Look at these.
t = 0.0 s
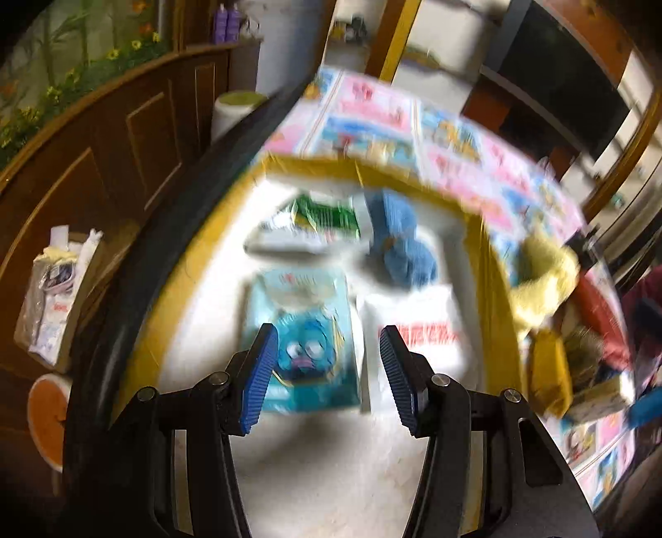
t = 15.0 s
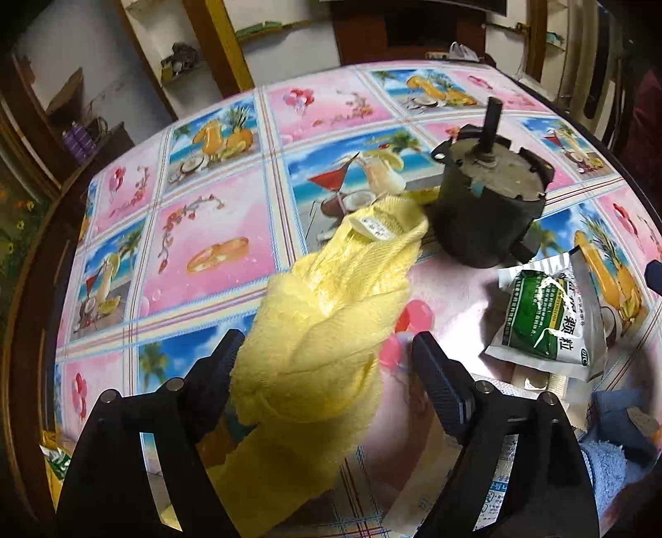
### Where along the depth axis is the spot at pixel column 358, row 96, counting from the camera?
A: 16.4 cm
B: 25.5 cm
B

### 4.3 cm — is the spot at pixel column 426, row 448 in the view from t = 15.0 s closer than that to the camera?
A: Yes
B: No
B

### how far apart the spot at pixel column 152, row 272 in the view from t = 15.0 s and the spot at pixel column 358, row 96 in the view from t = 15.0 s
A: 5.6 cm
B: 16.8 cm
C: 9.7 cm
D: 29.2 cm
D

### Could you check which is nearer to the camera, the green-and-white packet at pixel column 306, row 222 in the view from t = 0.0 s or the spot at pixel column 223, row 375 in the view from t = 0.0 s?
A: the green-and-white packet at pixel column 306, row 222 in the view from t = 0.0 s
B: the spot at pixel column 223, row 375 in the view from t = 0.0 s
B

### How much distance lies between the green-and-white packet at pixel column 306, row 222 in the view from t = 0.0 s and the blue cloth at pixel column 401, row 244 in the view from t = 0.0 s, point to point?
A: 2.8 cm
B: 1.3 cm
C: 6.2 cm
C

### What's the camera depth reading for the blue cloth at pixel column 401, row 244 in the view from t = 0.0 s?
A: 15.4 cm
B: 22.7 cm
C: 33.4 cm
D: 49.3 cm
A

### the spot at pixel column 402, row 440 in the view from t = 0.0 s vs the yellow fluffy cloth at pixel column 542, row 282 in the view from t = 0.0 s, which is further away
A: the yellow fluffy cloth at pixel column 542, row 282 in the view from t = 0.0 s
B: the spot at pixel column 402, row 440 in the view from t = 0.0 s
A

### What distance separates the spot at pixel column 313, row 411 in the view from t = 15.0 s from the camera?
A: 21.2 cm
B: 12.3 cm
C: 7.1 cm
C

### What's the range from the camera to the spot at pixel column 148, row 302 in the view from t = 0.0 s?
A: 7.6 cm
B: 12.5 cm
B

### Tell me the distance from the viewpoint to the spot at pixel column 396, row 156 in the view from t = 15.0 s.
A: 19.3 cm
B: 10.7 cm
A

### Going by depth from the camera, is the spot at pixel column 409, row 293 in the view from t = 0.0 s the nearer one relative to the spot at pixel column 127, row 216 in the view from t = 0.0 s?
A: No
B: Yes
B

